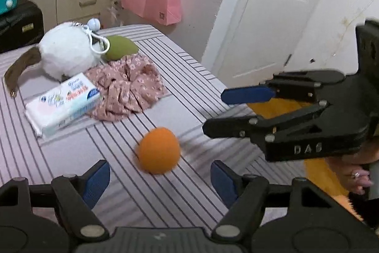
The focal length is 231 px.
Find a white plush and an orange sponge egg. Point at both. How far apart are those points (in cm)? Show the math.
White plush: pixel (65, 53), depth ≈ 24.9 cm
Orange sponge egg: pixel (158, 150), depth ≈ 20.8 cm
Difference in the image plane ≈ 15.0 cm
Depth difference = 24.9 - 20.8 = 4.1 cm
Total distance = √(difference in the image plane² + depth difference²) = √(15.0² + 4.1²) = 15.6 cm
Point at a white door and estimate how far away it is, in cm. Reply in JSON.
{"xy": [273, 0], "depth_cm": 84.8}
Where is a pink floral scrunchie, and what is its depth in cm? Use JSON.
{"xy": [127, 91], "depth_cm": 25.6}
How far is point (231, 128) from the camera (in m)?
0.179
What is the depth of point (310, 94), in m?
0.185
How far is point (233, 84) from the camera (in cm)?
119.1
